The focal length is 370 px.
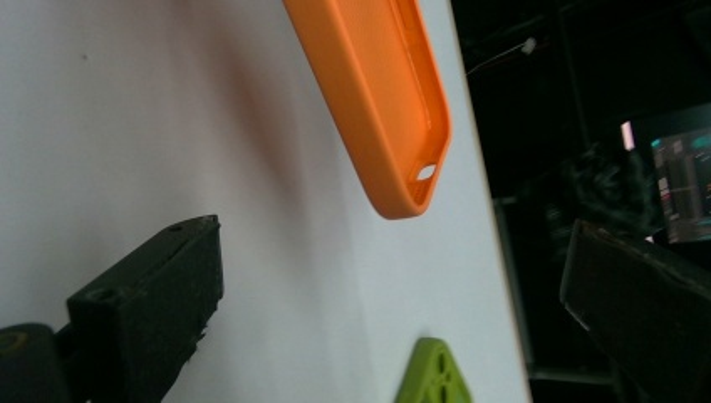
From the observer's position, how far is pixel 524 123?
142.3 centimetres

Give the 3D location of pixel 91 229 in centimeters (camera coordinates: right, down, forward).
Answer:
(-7.5, 0.8, 10.3)

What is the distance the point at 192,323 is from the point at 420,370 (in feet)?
0.614

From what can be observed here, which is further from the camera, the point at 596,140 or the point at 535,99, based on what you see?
the point at 535,99

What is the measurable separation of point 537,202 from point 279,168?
3.490 ft

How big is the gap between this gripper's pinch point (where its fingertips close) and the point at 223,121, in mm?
81

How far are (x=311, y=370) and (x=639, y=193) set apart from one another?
105.7cm

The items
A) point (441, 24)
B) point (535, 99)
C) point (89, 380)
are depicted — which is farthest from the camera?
point (535, 99)

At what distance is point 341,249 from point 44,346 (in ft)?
0.508

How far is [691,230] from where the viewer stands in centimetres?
119.8

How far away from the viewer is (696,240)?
1.195 metres

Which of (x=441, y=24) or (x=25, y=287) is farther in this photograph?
(x=441, y=24)

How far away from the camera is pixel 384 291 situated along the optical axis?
22.6 centimetres

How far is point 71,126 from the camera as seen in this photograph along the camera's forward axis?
103 millimetres

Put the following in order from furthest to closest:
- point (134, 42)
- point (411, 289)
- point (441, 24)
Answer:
point (441, 24)
point (411, 289)
point (134, 42)

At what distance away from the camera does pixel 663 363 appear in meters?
0.065

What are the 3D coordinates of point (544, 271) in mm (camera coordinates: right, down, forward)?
(590, 218, 1132)

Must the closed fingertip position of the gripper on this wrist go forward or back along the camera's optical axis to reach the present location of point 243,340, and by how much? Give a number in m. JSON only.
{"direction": "forward", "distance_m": 0.026}

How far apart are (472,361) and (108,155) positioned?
32.3 centimetres

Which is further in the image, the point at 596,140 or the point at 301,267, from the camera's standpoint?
the point at 596,140

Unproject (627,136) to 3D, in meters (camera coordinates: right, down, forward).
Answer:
(0.924, -0.218, 1.224)

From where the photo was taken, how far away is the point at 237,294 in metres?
0.139

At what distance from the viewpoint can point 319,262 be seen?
0.592 feet

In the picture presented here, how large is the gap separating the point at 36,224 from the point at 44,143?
0.022 metres

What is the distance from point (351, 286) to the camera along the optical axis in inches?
7.83

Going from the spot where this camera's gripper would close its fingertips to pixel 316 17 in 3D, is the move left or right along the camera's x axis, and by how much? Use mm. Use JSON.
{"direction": "left", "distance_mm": 19}

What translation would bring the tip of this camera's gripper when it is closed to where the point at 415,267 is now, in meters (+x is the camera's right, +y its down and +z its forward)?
(0.034, 0.041, 0.151)
